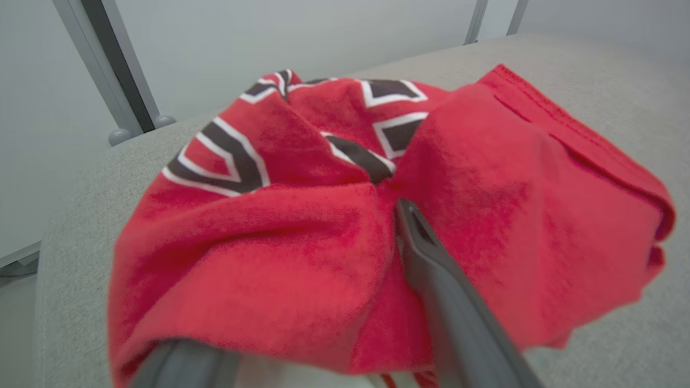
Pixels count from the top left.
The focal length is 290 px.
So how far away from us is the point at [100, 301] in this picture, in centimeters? It's roughly 16.1 cm from the lens.
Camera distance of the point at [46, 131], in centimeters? 42.5 cm, roughly.
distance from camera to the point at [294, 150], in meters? Close to 0.082 m.
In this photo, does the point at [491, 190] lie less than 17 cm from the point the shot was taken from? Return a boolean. true
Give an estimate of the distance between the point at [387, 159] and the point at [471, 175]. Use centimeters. I get 2.7 cm.
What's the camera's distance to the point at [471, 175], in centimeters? About 8.8 cm from the camera.
